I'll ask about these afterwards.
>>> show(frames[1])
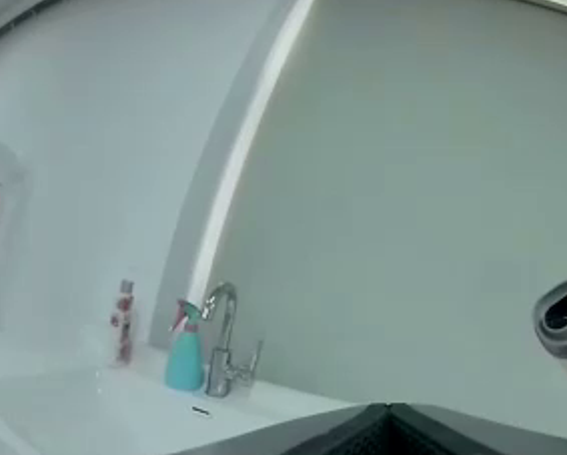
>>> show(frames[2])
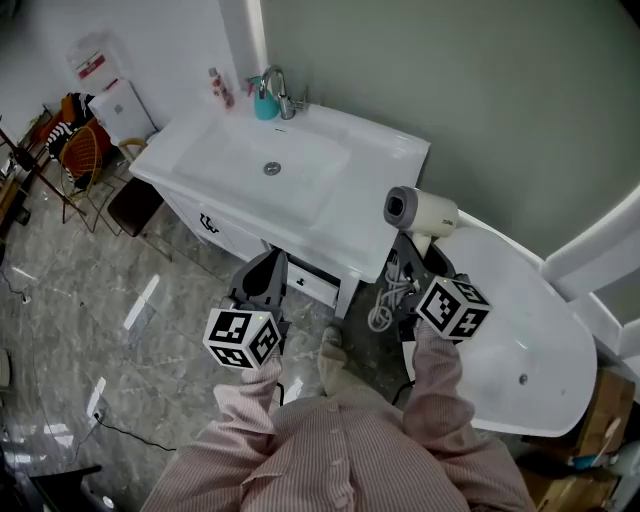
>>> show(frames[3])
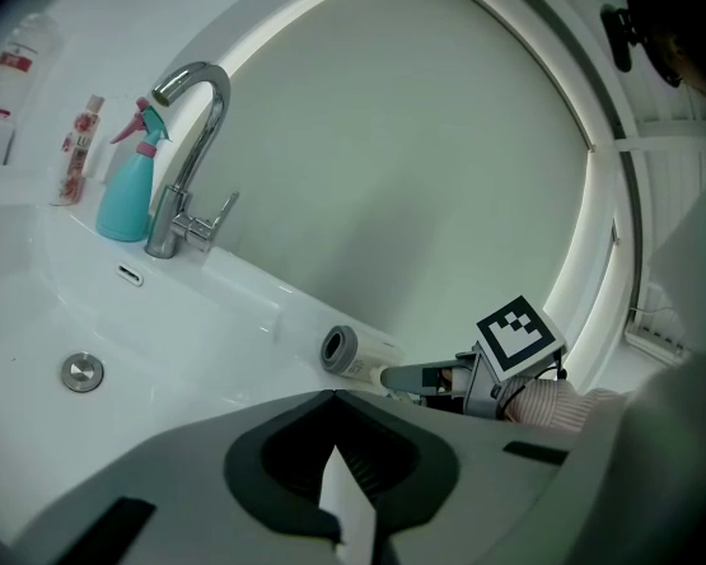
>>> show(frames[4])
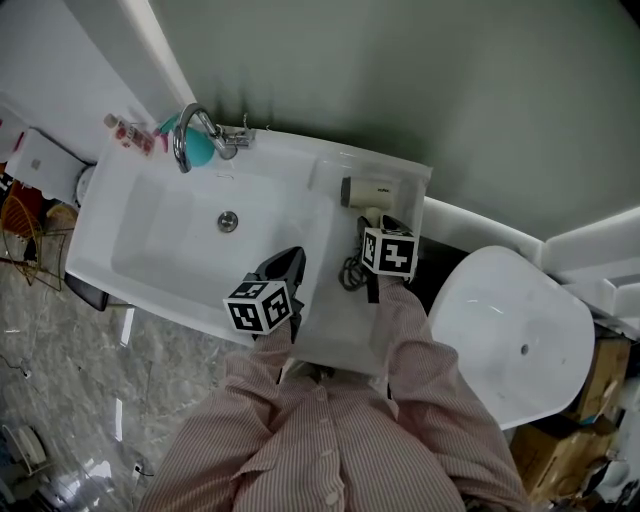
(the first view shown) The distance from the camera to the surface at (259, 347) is 70.0 cm.
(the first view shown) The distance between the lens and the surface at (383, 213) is 85.4 cm.
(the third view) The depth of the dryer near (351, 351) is 25.3 cm.
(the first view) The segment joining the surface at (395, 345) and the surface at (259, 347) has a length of 36.0 cm.
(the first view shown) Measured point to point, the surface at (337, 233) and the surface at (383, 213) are 14.9 cm apart.
